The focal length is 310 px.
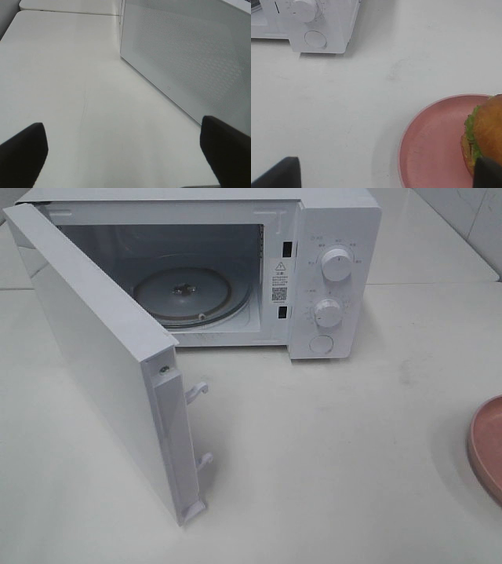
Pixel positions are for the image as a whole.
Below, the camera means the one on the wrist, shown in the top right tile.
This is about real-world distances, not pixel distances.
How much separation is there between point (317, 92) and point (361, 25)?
18.9 centimetres

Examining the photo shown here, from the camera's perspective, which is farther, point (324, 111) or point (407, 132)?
point (324, 111)

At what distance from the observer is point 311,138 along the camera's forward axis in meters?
0.432

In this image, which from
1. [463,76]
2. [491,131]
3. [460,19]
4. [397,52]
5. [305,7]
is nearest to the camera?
[491,131]

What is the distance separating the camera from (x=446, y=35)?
0.577 m

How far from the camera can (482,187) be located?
10.9cm

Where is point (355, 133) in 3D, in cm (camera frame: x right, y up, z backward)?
(-3.0, -5.6, -43.4)

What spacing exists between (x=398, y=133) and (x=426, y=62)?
0.518 feet

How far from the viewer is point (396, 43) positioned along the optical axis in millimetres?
570

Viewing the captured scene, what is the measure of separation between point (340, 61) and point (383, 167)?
0.225 m

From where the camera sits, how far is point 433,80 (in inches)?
19.52

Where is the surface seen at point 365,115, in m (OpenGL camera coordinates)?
(-0.015, -0.032, -0.455)

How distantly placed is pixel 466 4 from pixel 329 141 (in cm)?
42.0

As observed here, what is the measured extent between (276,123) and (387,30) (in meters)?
0.278

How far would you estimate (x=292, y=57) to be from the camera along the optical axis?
557 mm

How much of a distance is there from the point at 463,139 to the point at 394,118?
111mm

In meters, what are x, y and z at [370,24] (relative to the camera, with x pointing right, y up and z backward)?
(-0.012, 0.140, -0.615)

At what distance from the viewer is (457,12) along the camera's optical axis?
62.5 centimetres

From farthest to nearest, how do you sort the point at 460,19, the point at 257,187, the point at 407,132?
the point at 460,19
the point at 407,132
the point at 257,187

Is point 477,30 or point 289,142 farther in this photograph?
point 477,30

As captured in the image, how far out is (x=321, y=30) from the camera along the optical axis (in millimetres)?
500

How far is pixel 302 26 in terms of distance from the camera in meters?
0.498

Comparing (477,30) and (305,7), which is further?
(477,30)
